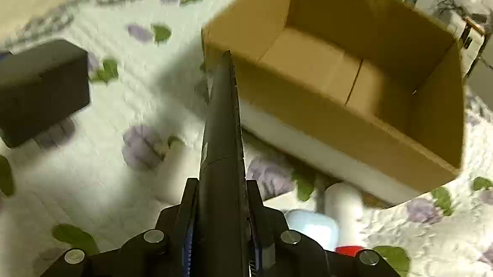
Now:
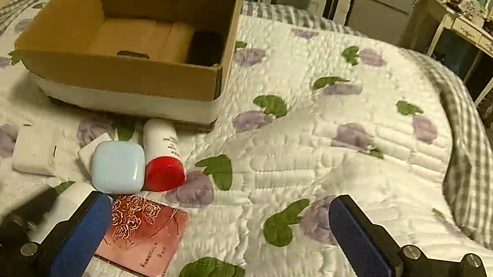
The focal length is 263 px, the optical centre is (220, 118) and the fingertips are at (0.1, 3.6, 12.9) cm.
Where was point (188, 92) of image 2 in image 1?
[407, 177]
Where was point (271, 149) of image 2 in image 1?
[444, 256]
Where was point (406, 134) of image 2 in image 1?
out of view
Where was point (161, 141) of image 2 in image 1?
[355, 220]
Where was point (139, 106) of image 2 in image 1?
[336, 166]
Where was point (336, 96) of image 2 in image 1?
[492, 207]
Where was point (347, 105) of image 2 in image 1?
out of view
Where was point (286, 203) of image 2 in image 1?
out of view
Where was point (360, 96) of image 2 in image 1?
out of view
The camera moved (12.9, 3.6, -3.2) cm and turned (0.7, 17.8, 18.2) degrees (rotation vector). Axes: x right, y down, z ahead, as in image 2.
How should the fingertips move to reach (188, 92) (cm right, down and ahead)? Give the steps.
Same point in image 1: (407, 177)
Lens distortion: too large to triangulate
Estimated depth: about 23.0 cm
Right of the camera = (x - centre x) * depth / focal length = (188 - 220) * 23.0 / 263 = -2.8 cm
Down from the camera = (y - centre y) * depth / focal length = (92 - 118) * 23.0 / 263 = -2.3 cm
From the fingertips = (right, down, depth) - fingertips = (-2.8, -2.3, 23.0) - (0.1, 3.6, 12.9) = (-2.9, -5.9, 10.1) cm
Between the fingers? no
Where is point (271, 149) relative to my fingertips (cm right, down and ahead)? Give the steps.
Same point in image 1: (444, 256)
Lens distortion: too large to triangulate
Estimated depth: about 23.3 cm
Right of the camera = (x - centre x) * depth / focal length = (271 - 220) * 23.3 / 263 = 4.5 cm
Down from the camera = (y - centre y) * depth / focal length = (149 - 118) * 23.3 / 263 = 2.7 cm
From the fingertips = (right, down, depth) - fingertips = (4.5, 2.7, 23.3) - (0.1, 3.6, 12.9) = (4.4, -0.9, 10.4) cm
Between the fingers? no
